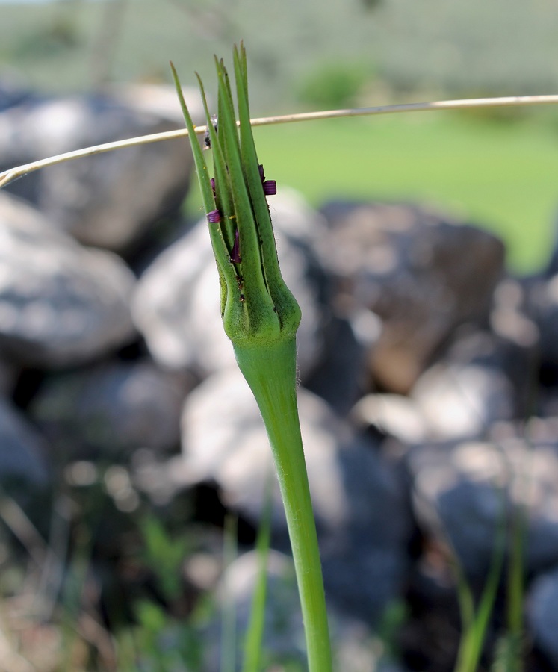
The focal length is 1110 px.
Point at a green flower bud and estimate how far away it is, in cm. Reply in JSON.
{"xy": [242, 220], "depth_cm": 18.1}
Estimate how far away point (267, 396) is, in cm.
18.6
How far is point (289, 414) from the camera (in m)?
0.186
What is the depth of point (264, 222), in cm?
18.1
